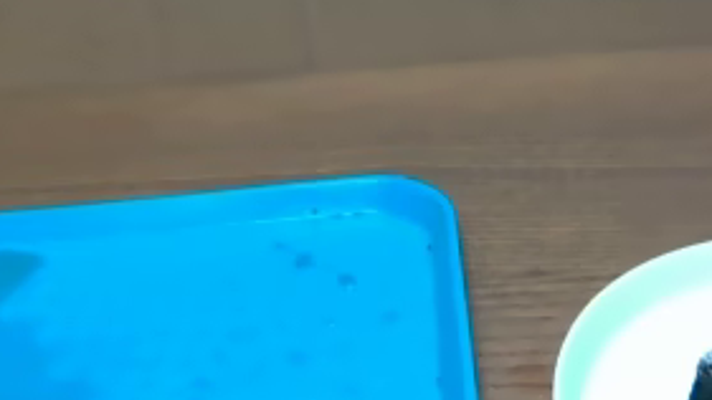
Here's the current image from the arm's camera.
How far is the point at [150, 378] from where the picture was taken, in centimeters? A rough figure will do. Close to 38 cm.
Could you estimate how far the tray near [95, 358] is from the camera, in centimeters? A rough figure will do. Approximately 39 cm.
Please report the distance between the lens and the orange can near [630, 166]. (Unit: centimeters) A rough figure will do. There isn't an orange can in this view.
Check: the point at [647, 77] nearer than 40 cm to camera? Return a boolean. false
